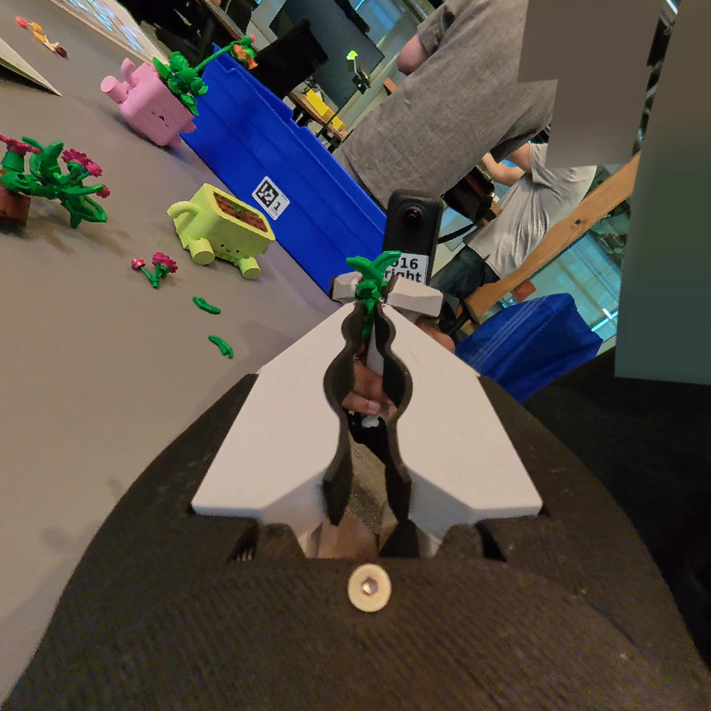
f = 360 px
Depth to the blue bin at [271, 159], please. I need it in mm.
403 millimetres
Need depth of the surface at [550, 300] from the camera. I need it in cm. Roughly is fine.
163 centimetres
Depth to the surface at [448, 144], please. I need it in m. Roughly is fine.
1.02 metres
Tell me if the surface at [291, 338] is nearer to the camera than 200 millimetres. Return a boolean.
False
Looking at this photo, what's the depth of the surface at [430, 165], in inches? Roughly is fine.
41 inches
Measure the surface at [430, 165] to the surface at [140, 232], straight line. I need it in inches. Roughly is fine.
40 inches
